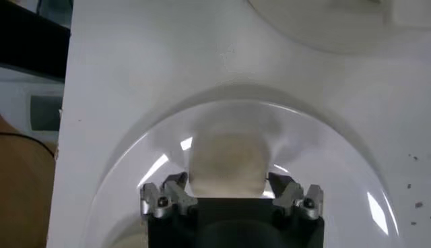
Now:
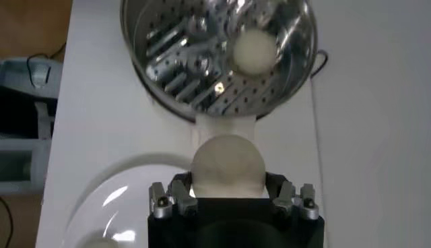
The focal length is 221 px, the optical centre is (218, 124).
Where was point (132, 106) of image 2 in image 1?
out of view
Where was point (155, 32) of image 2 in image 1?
out of view
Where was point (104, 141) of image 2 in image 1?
[153, 56]
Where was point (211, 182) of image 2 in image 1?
moved
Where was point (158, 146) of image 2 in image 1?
[249, 69]
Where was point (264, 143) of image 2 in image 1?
out of view
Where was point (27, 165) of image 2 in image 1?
hidden
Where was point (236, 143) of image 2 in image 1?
moved
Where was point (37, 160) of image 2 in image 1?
hidden
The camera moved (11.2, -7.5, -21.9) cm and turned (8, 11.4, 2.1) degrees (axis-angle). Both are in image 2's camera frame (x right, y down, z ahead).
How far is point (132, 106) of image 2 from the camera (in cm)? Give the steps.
Same point in image 1: out of view, so can't triangulate
Estimated depth ≈ 48.7 cm
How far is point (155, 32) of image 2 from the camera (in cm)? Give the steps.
Same point in image 1: out of view, so can't triangulate
Estimated depth ≈ 37.5 cm
